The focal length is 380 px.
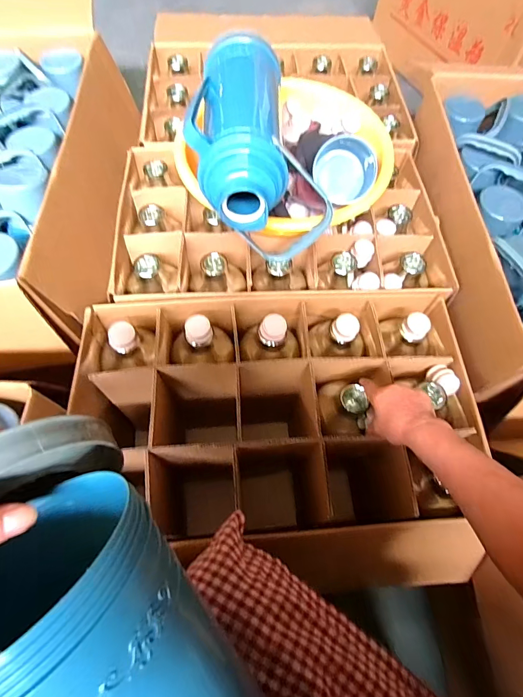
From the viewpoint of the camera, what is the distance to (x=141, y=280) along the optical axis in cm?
67.6

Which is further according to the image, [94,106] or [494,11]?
[494,11]

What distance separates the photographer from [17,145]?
0.69 metres

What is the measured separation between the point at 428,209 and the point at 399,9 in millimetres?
1132

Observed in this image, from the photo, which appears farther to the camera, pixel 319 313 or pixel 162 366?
pixel 319 313

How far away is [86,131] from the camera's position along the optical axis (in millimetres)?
720

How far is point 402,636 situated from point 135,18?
2272mm

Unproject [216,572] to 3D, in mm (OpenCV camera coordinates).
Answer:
(-42, 209, 355)

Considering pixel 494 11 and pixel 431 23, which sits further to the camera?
pixel 431 23

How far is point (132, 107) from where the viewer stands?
918mm

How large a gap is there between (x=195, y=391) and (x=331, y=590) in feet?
1.26

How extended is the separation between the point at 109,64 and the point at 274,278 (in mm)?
642

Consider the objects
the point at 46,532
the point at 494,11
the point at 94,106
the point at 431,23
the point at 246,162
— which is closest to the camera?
the point at 46,532

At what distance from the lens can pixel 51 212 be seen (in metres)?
0.62

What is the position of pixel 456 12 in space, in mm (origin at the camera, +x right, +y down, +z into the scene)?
(616, -1064, 1211)

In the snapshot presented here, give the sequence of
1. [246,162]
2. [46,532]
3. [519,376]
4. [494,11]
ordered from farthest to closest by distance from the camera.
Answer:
[494,11]
[519,376]
[246,162]
[46,532]

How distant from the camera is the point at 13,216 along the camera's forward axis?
2.141ft

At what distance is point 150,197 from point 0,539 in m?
0.70

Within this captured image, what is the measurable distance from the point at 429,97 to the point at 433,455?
796 mm

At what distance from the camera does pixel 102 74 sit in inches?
32.34

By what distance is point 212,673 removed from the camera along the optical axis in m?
0.23

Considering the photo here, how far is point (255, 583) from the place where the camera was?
0.35 metres

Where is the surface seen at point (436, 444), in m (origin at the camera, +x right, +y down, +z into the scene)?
(0.198, 0.109, 0.431)
